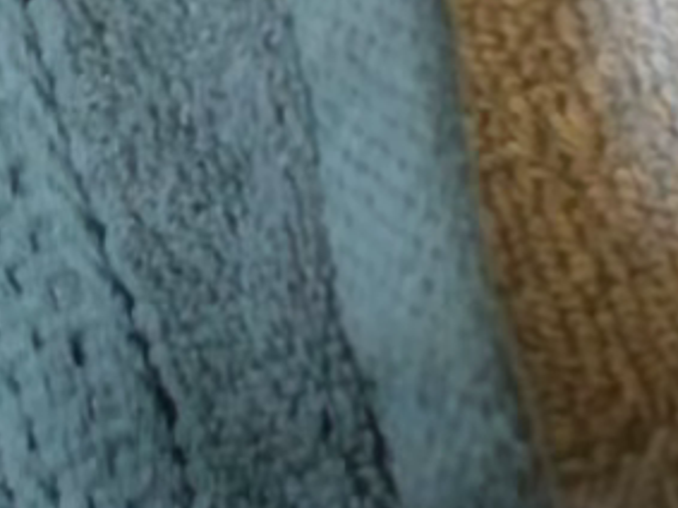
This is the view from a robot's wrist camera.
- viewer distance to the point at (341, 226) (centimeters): 12.2
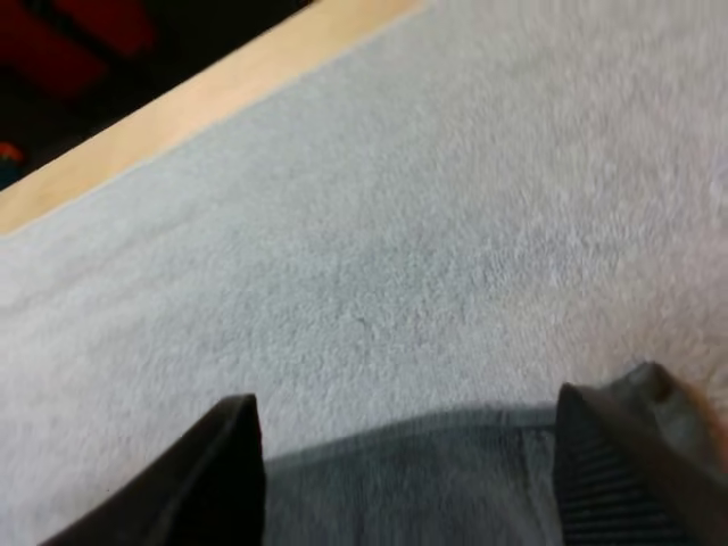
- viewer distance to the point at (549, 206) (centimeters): 28.1
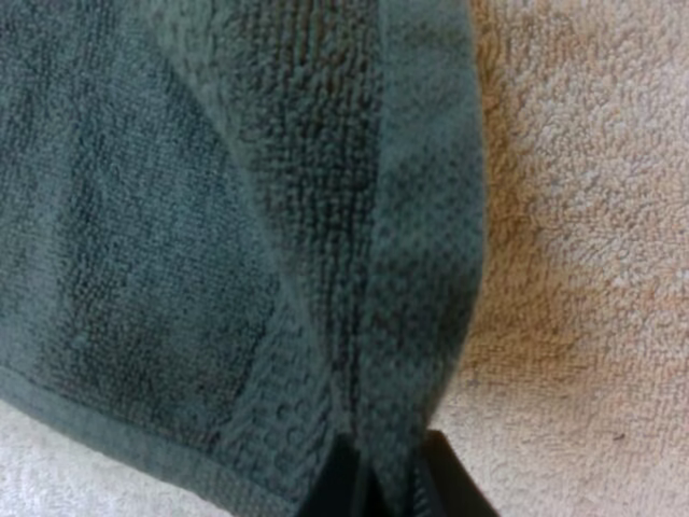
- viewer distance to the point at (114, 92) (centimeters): 15.6
